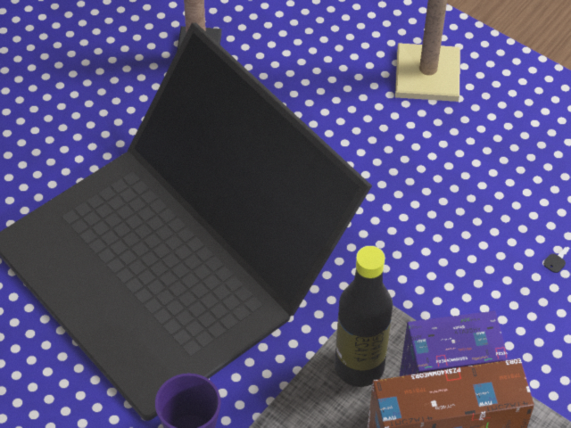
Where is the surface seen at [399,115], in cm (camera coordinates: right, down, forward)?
(15.2, -13.2, 200.1)

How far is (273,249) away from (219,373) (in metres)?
0.164

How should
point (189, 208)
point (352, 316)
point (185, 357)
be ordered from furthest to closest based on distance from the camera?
point (189, 208)
point (185, 357)
point (352, 316)

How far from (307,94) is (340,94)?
1.76 inches

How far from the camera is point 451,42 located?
207.7 cm

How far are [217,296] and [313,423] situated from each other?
0.665ft

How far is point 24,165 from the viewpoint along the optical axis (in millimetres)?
1947

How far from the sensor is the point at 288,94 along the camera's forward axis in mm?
2020

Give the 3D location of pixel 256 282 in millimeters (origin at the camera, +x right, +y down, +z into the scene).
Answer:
(-36, 84, 1832)

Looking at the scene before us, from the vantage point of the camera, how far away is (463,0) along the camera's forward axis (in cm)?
306.0

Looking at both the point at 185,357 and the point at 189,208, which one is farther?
the point at 189,208

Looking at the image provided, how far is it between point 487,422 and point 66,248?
1.975 ft

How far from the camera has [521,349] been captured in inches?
70.65

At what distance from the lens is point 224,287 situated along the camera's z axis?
1.826 meters

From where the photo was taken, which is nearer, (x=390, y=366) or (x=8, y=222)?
(x=390, y=366)

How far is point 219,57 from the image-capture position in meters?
1.834

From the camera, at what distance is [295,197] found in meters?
1.781
